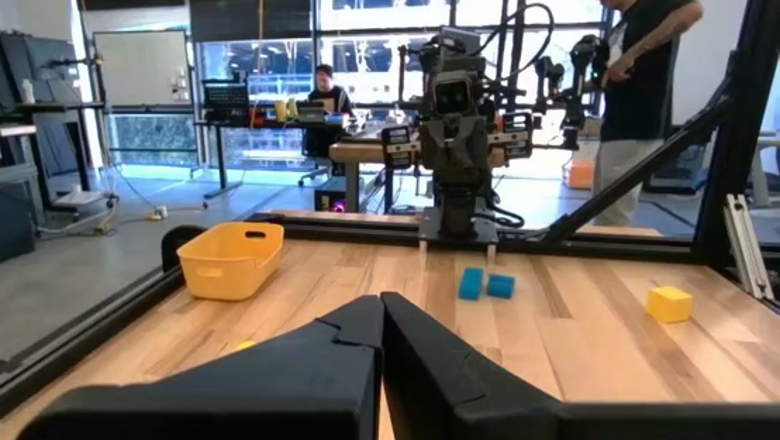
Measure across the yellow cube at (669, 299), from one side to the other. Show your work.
Physical size ≈ 4.0 cm
Opposite edges: (669, 286), (669, 322)
Size in the image = 322 - 286 = 36 px
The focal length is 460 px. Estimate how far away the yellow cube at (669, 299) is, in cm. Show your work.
Depth = focal length · physical size / size in the image = 460 · 4.0 / 36 = 51.1 cm
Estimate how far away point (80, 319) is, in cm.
224.7
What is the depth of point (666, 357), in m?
0.441
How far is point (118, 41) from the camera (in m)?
4.926
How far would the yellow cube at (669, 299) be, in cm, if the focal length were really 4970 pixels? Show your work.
Depth = focal length · physical size / size in the image = 4970 · 4.0 / 36 = 552.2 cm
